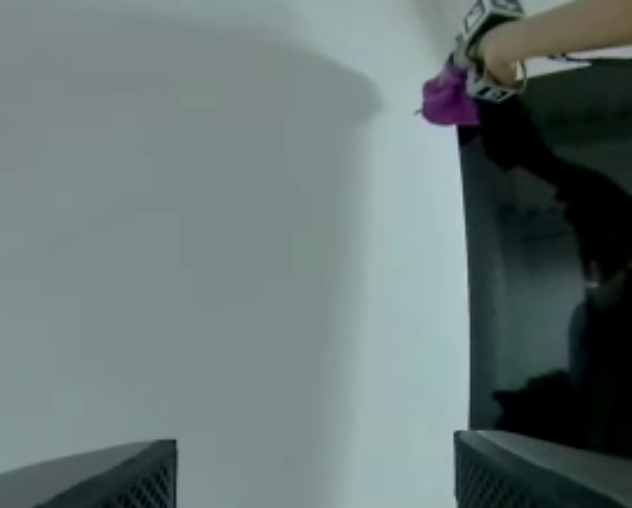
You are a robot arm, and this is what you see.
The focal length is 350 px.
Would pixel (207,48) be farther from the viewpoint than pixel (341,415)?
Nope.
Let me know the depth of pixel (229,450). Measure in cm. Tell me briefly.
Roughly 29 centimeters from the viewpoint.
Camera distance of pixel (245,212) in cm? Answer in a sentence.
The depth is 36 centimeters.
How far into the scene is pixel (482,8), counting from the camera in cm? Tell me briefly.
Somewhere near 43 centimeters.
Pixel (480,313) closer than pixel (210,149)?
Nope.
